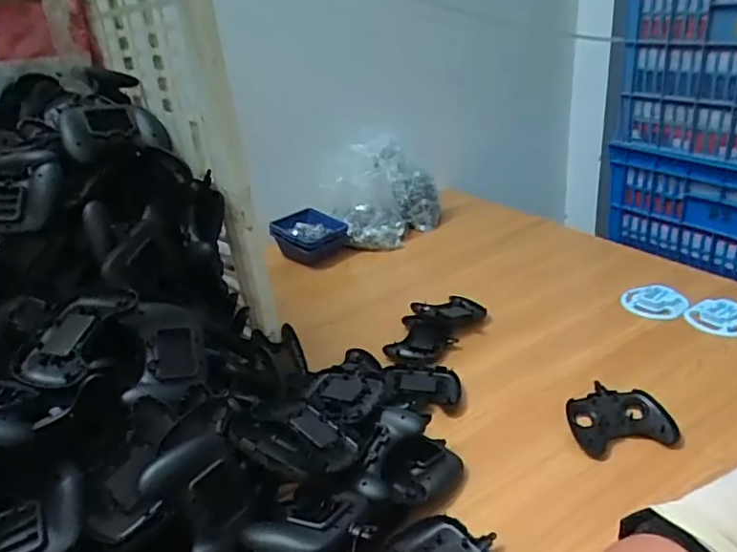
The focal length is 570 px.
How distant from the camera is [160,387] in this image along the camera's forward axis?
0.594 m

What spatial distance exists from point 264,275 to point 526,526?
463 millimetres

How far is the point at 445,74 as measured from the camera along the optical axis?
3.814 ft

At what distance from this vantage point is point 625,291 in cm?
103.7

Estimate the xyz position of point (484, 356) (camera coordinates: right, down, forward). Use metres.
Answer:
(0.181, 0.126, 0.895)

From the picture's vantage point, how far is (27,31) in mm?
828

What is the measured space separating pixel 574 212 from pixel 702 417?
1.248 m

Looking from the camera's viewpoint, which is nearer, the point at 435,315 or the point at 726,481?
the point at 726,481

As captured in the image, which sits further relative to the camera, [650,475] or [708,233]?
[708,233]

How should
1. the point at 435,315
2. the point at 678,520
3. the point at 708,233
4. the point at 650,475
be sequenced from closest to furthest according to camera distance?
the point at 678,520 < the point at 650,475 < the point at 435,315 < the point at 708,233

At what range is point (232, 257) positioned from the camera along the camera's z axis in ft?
2.710

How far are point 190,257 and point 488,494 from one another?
466 millimetres

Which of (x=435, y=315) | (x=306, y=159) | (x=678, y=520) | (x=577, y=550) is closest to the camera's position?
(x=678, y=520)

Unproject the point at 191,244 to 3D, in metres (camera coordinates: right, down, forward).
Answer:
(-0.227, -0.041, 0.735)

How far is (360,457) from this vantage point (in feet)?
2.106

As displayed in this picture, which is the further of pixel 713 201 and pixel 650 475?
pixel 713 201

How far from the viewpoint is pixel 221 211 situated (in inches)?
29.93

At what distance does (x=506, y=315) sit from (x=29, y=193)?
735 millimetres

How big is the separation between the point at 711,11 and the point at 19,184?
3.058ft

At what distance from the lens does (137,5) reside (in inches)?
29.08

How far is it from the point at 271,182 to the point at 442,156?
23.36 inches

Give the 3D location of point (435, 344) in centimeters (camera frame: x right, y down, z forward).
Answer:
(10.9, 11.2, 93.4)

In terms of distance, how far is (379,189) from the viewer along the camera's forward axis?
1232 mm
